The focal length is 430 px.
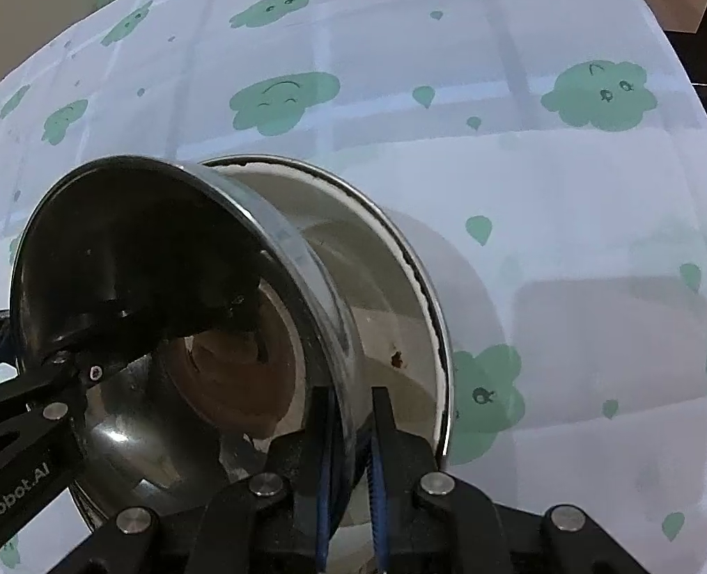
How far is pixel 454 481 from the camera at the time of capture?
0.255 ft

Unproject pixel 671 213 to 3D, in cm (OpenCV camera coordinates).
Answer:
(14.2, -3.3, 15.1)

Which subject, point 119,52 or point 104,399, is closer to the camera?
point 104,399

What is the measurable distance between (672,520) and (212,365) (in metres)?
0.201

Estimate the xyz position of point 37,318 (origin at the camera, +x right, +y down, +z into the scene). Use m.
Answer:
(-0.113, 0.011, 0.123)

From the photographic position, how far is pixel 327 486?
3.13 inches

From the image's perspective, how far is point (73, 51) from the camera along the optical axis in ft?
1.128

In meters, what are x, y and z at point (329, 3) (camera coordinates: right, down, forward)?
(-0.015, -0.188, 0.239)

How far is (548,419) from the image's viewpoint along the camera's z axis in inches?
5.87

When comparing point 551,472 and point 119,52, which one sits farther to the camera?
point 119,52

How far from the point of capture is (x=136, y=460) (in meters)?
0.145

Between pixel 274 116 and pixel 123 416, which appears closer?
pixel 123 416

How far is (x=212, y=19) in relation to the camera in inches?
10.76

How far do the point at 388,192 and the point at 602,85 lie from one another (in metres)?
0.127

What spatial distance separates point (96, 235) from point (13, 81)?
1.742ft

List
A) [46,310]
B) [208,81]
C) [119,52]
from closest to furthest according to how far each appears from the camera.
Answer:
[46,310]
[208,81]
[119,52]

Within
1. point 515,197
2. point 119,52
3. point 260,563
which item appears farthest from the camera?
point 119,52

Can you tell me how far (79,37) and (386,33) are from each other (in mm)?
382

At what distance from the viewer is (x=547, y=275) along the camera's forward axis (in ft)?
0.534

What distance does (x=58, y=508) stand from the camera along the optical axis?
0.675 feet

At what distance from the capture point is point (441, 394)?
0.107 metres

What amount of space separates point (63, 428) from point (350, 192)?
0.331 feet

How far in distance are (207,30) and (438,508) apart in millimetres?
332
